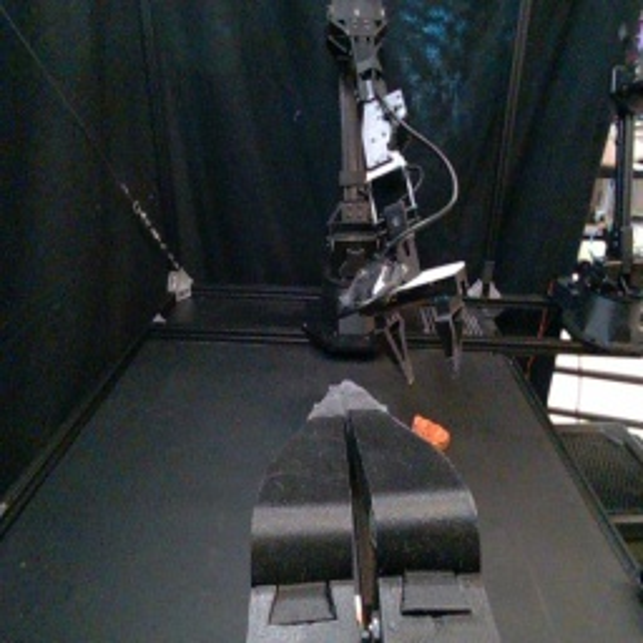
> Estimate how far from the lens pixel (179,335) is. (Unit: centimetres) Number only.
86.3
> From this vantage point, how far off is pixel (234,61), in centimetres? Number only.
98.6
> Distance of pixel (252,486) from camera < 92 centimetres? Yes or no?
Yes
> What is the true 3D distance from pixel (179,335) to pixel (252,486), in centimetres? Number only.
42.2
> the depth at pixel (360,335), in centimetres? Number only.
81.3
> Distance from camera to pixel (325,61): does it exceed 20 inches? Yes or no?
Yes
